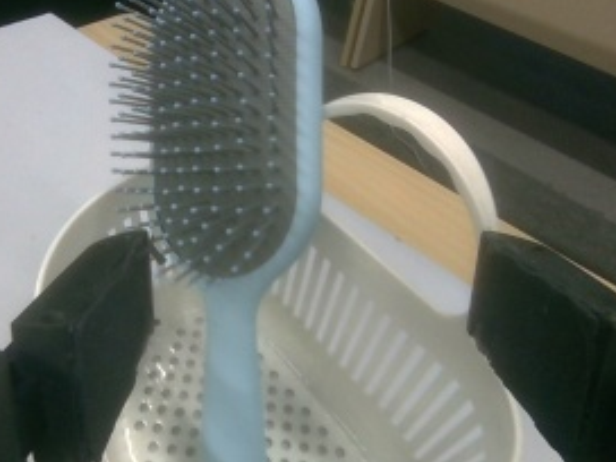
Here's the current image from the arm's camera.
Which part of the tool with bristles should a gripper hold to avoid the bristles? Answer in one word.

Handle

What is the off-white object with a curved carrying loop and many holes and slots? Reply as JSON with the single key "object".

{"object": "basket"}

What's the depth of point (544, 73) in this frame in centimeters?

approx. 203.5 centimeters

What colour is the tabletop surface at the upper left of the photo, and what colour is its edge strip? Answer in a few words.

Pale grey-white with a light wood edge

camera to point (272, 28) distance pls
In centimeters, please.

approx. 13.9 centimeters

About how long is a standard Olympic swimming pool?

A standard Olympic swimming pool is 50 metres long.

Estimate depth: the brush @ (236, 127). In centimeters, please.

approx. 15.0 centimeters

